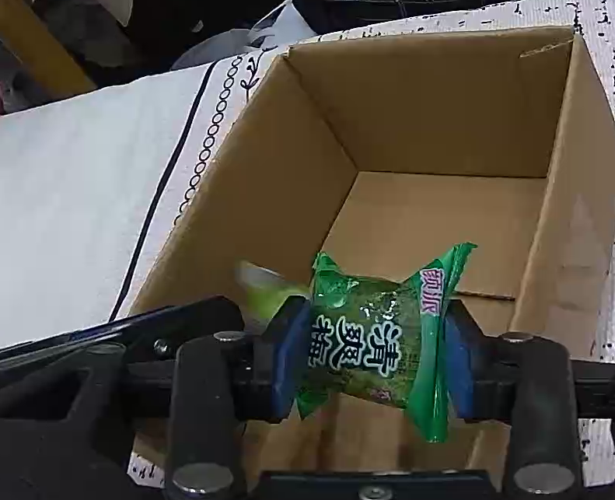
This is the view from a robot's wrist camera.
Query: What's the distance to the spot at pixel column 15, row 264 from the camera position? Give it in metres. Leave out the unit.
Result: 0.489
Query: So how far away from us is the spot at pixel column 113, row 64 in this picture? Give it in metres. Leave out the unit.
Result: 1.343
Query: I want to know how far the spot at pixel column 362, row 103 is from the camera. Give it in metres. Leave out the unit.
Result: 0.294
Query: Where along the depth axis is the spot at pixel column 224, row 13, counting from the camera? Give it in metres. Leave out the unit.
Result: 1.287
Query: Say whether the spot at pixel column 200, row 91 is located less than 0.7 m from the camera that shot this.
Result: yes
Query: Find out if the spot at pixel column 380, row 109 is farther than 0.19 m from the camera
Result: yes
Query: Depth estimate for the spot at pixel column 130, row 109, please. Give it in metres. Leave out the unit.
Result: 0.524
